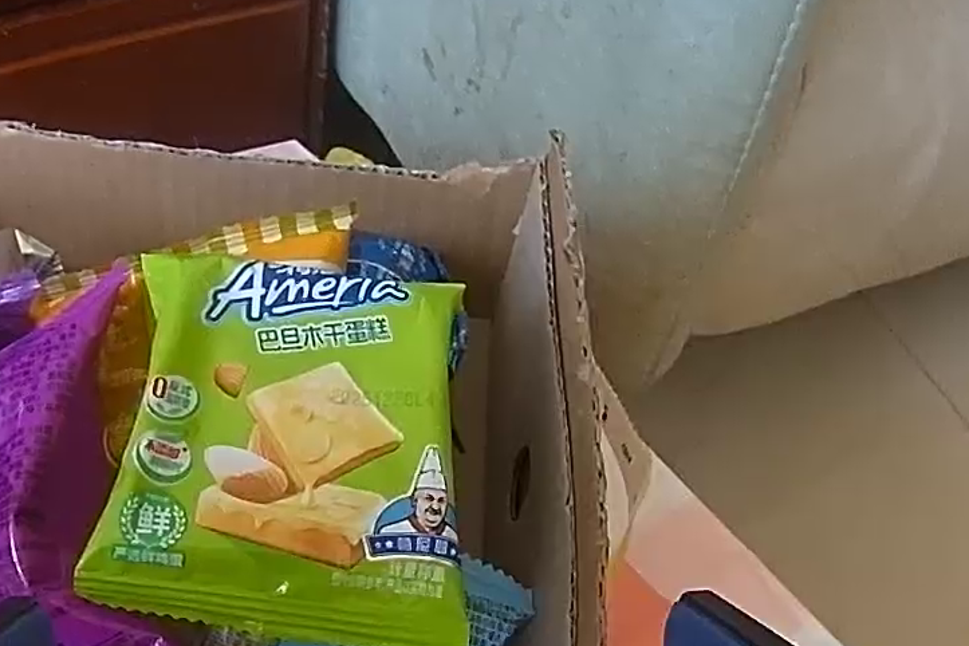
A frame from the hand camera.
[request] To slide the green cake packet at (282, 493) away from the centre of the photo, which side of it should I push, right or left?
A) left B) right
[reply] B
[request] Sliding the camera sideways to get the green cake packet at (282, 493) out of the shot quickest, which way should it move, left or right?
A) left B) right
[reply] B
